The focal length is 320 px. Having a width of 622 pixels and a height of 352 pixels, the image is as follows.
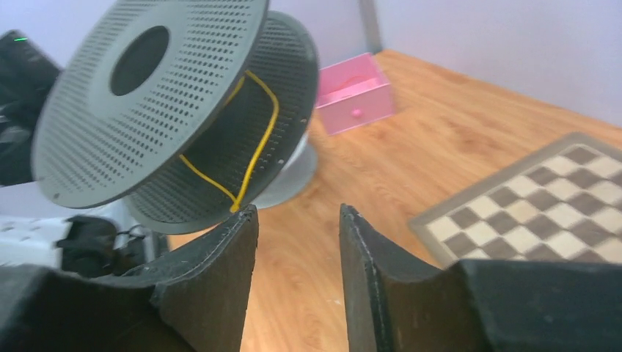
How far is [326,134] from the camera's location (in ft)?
2.253

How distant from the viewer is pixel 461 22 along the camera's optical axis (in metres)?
0.609

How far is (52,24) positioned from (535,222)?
2.774 ft

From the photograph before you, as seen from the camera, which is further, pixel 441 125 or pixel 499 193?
pixel 441 125

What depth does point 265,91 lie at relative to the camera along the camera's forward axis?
21.6 centimetres

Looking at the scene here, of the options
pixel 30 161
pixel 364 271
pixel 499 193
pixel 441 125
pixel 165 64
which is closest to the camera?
pixel 364 271

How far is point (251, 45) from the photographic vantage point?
14.3 cm

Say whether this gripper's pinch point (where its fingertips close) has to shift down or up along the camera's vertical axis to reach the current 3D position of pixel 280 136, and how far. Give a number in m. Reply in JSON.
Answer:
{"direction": "up", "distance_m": 0.042}

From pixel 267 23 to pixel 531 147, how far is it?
18.23 inches

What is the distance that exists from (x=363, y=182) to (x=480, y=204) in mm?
190

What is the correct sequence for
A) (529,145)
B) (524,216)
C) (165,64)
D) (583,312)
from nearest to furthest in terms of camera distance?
(583,312)
(165,64)
(524,216)
(529,145)

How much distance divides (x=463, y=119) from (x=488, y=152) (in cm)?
9.8

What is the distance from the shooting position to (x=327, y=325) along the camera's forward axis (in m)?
0.405

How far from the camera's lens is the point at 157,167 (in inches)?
5.61

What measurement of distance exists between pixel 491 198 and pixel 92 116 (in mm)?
454

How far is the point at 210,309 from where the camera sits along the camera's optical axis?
0.080m

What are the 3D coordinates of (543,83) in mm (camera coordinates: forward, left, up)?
(533, -403, 154)

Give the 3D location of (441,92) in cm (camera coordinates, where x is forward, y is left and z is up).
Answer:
(66.0, -28.1, 17.3)

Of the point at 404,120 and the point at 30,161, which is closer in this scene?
the point at 30,161

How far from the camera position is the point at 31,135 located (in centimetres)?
34.0

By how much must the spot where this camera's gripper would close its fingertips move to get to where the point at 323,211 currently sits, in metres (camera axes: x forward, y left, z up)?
(0.391, -0.033, -0.046)

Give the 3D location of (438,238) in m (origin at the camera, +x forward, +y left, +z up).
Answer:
(0.410, -0.172, -0.084)

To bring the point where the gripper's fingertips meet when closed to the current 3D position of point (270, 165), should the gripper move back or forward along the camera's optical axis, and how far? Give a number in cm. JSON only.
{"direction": "forward", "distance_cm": 4.3}

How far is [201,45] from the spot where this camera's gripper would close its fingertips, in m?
0.099

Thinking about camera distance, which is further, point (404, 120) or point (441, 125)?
point (404, 120)

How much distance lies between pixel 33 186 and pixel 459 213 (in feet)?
2.797

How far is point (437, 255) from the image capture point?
1.296 feet
